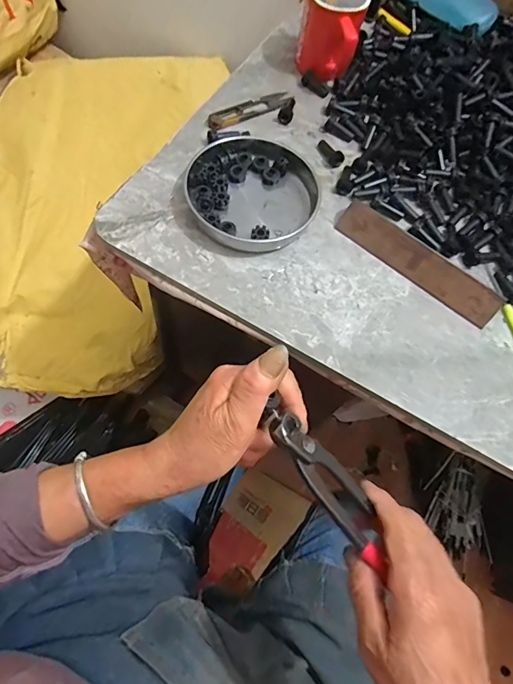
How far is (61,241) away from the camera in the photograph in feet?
2.86

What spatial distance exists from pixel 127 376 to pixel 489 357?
27.40 inches

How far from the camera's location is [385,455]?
1.19 metres

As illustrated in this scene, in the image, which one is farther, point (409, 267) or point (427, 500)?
point (427, 500)

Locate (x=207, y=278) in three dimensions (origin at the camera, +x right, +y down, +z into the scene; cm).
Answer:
(-4.9, -6.4, 42.7)

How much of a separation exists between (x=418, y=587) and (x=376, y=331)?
229mm

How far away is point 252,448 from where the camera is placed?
0.31 meters

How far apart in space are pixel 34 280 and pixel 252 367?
29.57 inches

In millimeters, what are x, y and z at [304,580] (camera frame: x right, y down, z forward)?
(58, 287, 522)

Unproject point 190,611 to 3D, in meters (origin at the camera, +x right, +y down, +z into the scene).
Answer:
(-0.067, 0.271, 0.432)

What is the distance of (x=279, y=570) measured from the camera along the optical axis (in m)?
0.54

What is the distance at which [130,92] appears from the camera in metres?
0.90

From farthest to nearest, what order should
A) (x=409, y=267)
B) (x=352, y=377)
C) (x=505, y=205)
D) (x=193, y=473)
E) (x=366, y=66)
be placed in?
(x=366, y=66)
(x=505, y=205)
(x=409, y=267)
(x=352, y=377)
(x=193, y=473)

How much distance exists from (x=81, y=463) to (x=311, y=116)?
484 mm

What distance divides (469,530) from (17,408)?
1.20 metres

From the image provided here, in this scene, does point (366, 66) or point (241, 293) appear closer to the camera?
point (241, 293)

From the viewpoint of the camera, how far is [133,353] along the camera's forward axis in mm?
869

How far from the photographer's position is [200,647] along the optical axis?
38.8 cm

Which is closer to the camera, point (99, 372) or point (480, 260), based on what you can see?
point (480, 260)

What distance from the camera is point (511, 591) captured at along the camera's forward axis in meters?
0.92

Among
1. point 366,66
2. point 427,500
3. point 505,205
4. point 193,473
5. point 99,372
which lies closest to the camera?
point 193,473

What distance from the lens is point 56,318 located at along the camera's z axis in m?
0.86

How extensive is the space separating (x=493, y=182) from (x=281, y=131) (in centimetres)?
26.2
